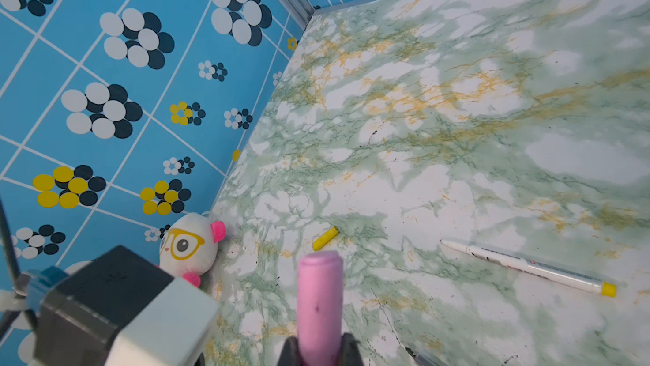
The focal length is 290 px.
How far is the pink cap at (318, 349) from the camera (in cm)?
8.0
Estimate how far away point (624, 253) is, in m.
0.224
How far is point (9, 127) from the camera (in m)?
0.453
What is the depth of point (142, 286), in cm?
9.8
